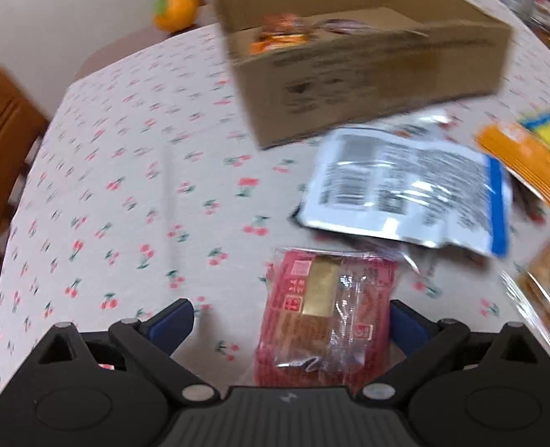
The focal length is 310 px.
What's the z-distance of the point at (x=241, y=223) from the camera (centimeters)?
About 19.1 cm
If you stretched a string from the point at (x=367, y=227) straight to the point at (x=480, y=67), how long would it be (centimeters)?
About 19.3 cm
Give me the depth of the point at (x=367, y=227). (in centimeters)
About 14.5 cm
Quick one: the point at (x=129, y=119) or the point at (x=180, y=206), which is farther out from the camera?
The point at (x=129, y=119)
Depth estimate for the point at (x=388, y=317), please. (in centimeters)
About 12.8 cm
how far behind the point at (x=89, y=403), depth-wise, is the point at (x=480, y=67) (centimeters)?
About 14.4 cm
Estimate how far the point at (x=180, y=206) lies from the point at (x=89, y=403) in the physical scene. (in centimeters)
About 16.9 cm
